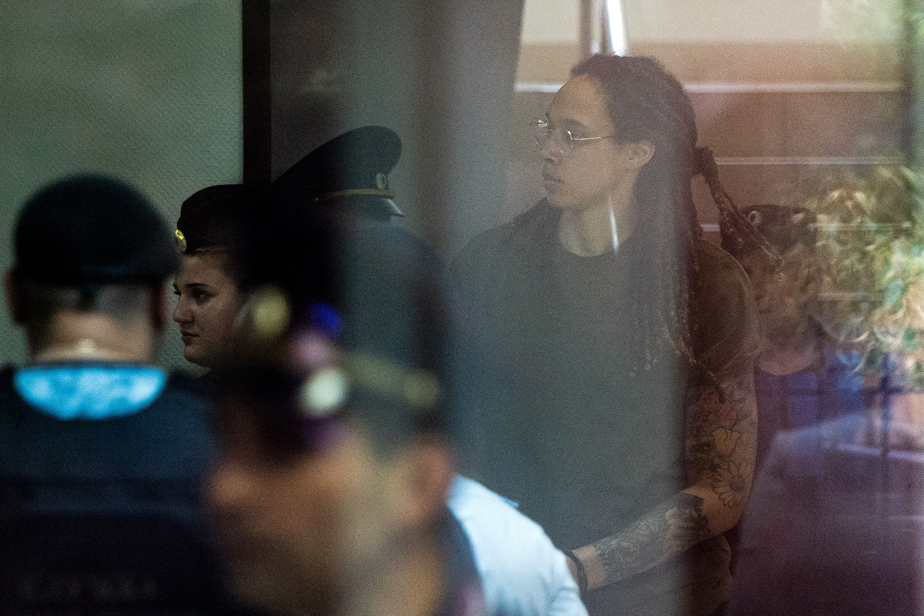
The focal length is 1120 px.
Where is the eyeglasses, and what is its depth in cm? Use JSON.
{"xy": [557, 137], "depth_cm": 174.2}
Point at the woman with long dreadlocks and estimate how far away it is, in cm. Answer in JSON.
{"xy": [618, 347], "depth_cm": 174.9}
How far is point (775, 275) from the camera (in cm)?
172.8
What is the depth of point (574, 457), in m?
1.736
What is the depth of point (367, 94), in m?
1.796
